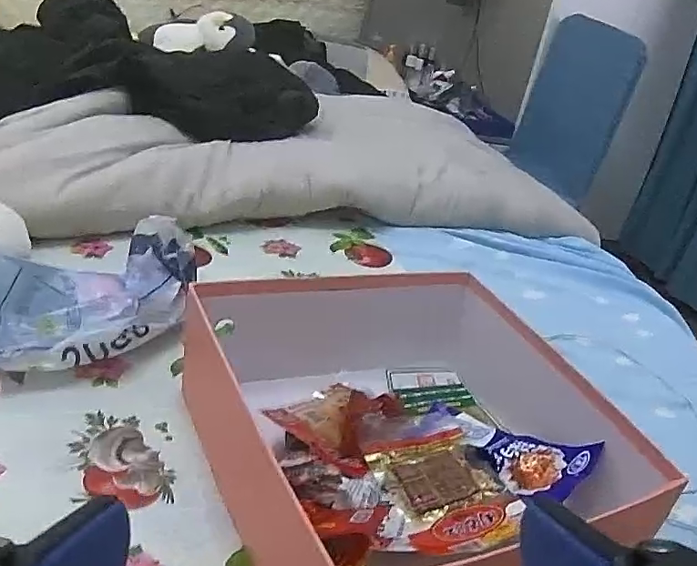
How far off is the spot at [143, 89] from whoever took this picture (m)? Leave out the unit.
1.082
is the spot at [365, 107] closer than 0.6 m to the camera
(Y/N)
N.
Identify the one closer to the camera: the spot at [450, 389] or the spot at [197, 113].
spot at [450, 389]
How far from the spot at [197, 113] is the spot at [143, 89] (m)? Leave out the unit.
0.114
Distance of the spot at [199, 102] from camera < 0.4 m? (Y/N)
N.
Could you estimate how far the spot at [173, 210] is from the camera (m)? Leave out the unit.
0.908
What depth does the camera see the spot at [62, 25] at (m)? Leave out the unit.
1.205
